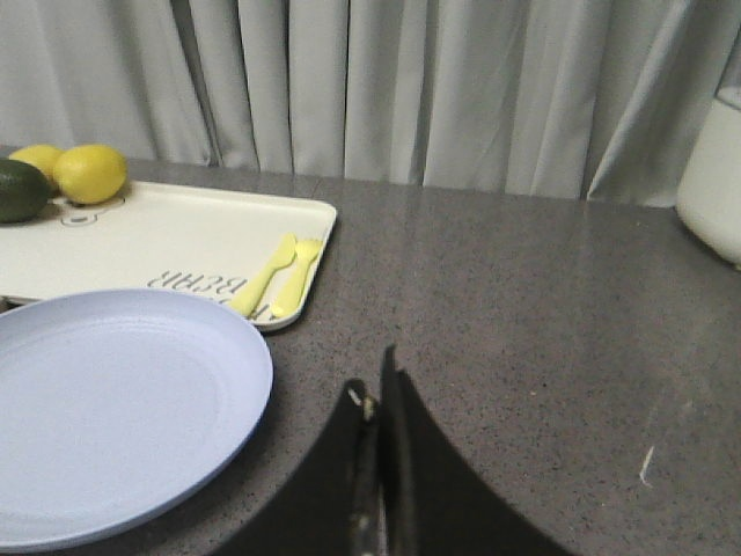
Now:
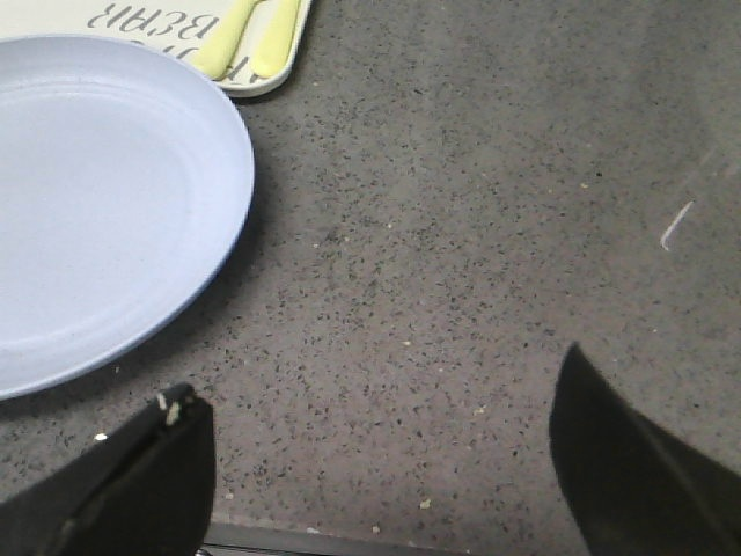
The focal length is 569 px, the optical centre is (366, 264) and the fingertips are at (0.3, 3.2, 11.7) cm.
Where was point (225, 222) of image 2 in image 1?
[245, 418]
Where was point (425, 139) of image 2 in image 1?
[405, 359]
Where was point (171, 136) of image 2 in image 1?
[207, 358]
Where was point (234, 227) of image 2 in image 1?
[251, 421]
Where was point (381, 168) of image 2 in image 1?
[370, 380]
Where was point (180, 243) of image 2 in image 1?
[208, 435]
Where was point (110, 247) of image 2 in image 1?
[152, 438]
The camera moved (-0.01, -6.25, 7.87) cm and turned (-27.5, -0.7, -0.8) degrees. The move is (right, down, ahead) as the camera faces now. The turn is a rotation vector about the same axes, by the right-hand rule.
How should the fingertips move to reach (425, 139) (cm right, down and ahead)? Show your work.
Match in image 1: (405, 359)
Lens distortion: small
Without the rotation = (405, 359) rotated by (27.5, 0.7, 0.8) degrees = (414, 79)
Parallax in y = 79 - 139 = -60 px
Pixels from centre = 79 - 264 = -185 px
Depth = (focal length × move down - pixels from centre × move ahead) / parallax = (569 × (-6.25) - (-185) × 7.87) / (-60) = (-3556.25 - (-1455.95)) / (-60) = -2100.3 / (-60) = 35.0 cm
Right of the camera = (x - centre x) × depth / focal length = (425 - 366) × 35.0 / 569 = 3.6 cm
Down from the camera = (y - centre y) × depth / focal length = (139 - 264) × 35.0 / 569 = -7.7 cm
From the fingertips = (right, down, depth) - fingertips = (3.6, -7.7, 35.0) - (0.3, 3.2, 11.7) = (3.3, -10.9, 23.3) cm
Between the fingers? no
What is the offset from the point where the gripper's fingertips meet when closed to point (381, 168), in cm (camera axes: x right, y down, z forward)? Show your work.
Match in image 1: (370, 380)
Lens distortion: small
Without the rotation = (370, 380) rotated by (27.5, 0.7, 0.8) degrees = (378, 101)
Parallax in y = 101 - 168 = -67 px
Pixels from centre = 101 - 264 = -163 px
Depth = (focal length × move down - pixels from centre × move ahead) / parallax = (569 × (-6.25) - (-163) × 7.87) / (-67) = (-3556.25 - (-1282.81)) / (-67) = -2273.44 / (-67) = 33.9 cm
Right of the camera = (x - centre x) × depth / focal length = (381 - 366) × 33.9 / 569 = 0.9 cm
Down from the camera = (y - centre y) × depth / focal length = (168 - 264) × 33.9 / 569 = -5.7 cm
From the fingertips = (right, down, depth) - fingertips = (0.9, -5.7, 33.9) - (0.3, 3.2, 11.7) = (0.6, -8.9, 22.2) cm
Between the fingers? no
